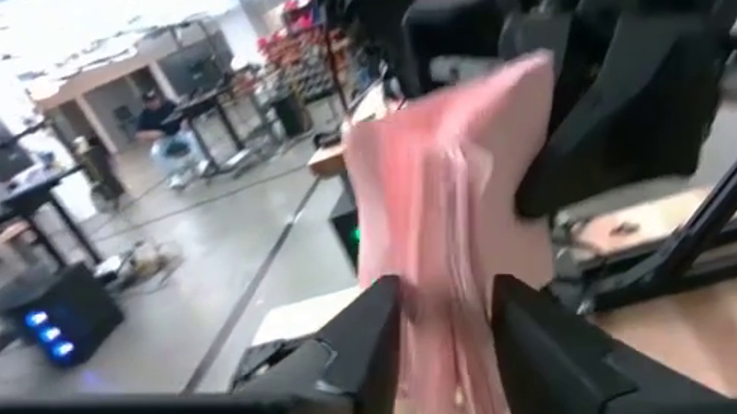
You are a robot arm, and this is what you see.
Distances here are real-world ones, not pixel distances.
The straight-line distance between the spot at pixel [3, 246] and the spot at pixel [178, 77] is 8.8 feet.
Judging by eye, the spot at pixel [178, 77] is 17.4 feet from the camera.
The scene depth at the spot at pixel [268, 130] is 18.7 feet.
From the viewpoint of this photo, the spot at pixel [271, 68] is 18.0 feet away.
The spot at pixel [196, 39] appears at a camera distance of 17.3 feet.
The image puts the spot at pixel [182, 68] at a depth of 17.4 feet.
